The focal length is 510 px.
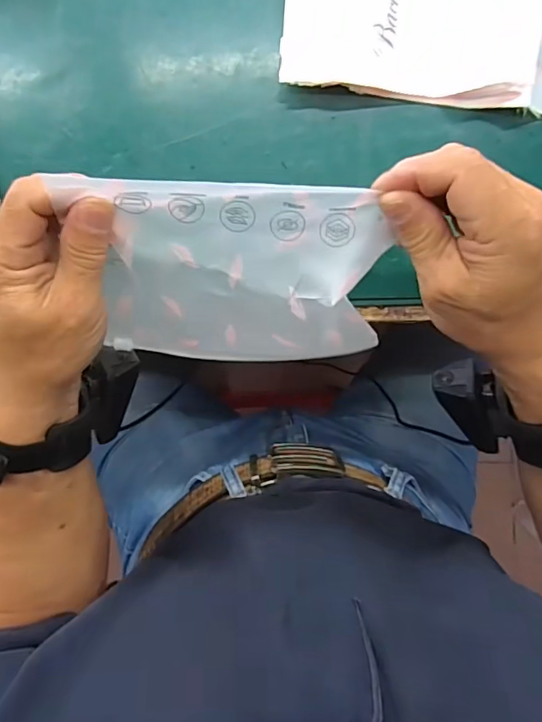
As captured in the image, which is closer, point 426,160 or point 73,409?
point 426,160

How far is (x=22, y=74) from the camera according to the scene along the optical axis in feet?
1.223

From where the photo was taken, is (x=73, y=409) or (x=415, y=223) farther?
(x=73, y=409)

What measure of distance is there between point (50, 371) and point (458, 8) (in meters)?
0.387

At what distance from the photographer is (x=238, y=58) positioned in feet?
1.235

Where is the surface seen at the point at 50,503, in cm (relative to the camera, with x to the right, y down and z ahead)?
(-13.9, 8.9, 32.3)

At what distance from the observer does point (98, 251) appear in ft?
0.846

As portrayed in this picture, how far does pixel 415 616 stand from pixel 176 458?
1.085 feet

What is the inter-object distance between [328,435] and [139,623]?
33.3 cm

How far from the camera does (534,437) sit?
12.38 inches

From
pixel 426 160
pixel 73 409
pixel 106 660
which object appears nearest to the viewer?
pixel 426 160

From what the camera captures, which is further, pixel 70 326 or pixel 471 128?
pixel 471 128

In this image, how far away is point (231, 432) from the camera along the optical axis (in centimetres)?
57.7

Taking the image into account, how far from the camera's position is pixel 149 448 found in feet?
1.834

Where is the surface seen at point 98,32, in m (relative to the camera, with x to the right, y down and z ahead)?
(-0.136, -0.259, 0.373)

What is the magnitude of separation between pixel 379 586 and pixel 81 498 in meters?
0.194

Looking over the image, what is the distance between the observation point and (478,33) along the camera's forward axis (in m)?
0.366

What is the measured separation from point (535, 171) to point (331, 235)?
21.1cm

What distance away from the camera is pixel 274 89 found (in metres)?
0.380

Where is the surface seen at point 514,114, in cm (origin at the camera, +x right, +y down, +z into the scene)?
(18.6, -19.0, 38.2)

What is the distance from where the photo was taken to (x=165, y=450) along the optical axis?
0.553m

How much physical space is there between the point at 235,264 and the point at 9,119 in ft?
0.822

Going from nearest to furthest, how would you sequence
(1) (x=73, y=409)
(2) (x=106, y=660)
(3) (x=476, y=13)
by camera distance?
(2) (x=106, y=660), (1) (x=73, y=409), (3) (x=476, y=13)
